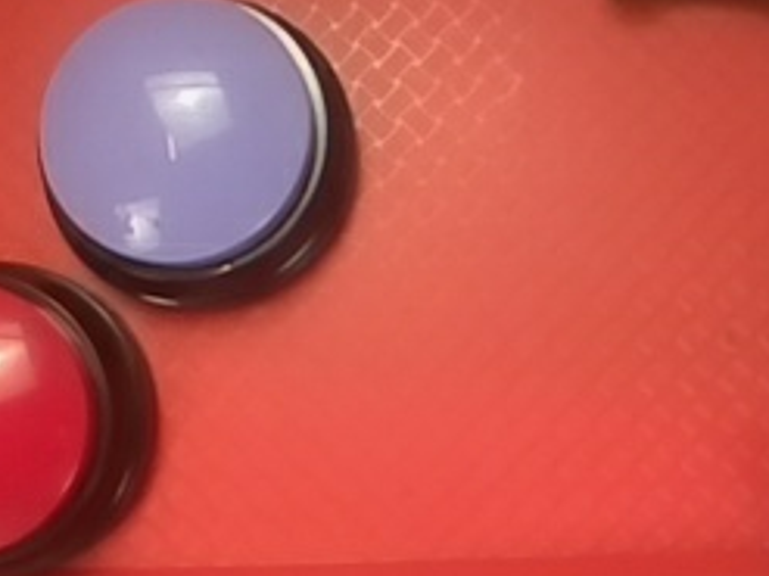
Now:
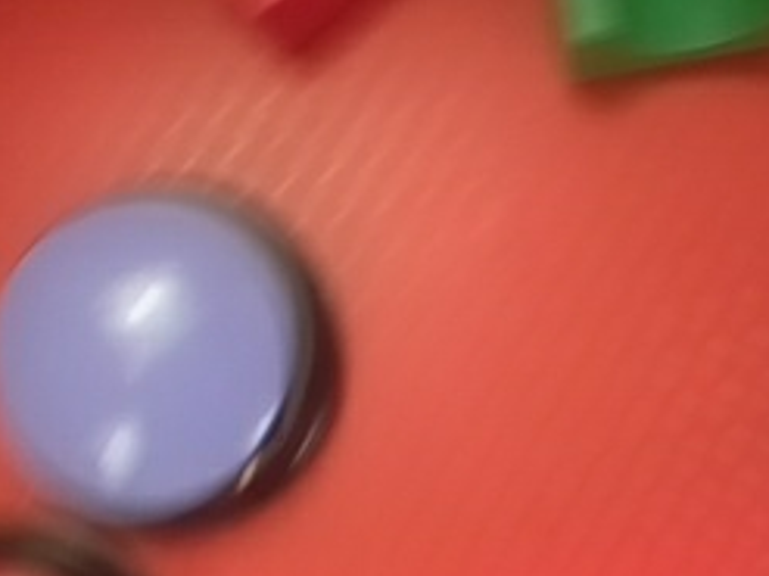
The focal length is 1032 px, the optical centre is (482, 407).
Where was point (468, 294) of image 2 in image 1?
[477, 154]
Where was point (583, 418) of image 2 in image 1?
[558, 286]
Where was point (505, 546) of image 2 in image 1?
[465, 385]
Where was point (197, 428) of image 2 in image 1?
[211, 206]
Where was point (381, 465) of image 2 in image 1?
[368, 290]
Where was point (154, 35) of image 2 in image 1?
out of view
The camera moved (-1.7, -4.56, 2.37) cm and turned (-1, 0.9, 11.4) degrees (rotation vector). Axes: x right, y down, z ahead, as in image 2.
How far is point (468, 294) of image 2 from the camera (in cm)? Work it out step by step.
In image 1: (477, 154)
Lens distortion: small
Corrected for the turn = (477, 154) rotated by (1, -0.9, -11.4) degrees = (409, 142)
Shift in y = 142 - 294 = -152 px
Pixels from centre = 142 - 407 = -265 px
Depth = (focal length · move down - pixels from centre · move ahead) / shift = (1032 · (-4.56) - (-265) · 2.37) / (-152) = (-4705.92 - (-628.05)) / (-152) = -4077.87 / (-152) = 26.8 cm
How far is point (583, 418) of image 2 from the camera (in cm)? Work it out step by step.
In image 1: (558, 286)
Lens distortion: small
Corrected for the turn = (558, 286) rotated by (1, -0.9, -11.4) degrees = (515, 257)
Shift in y = 257 - 418 = -161 px
Pixels from centre = 257 - 407 = -150 px
Depth = (focal length · move down - pixels from centre · move ahead) / shift = (1032 · (-4.56) - (-150) · 2.37) / (-161) = (-4705.92 - (-355.5)) / (-161) = -4350.42 / (-161) = 27.0 cm
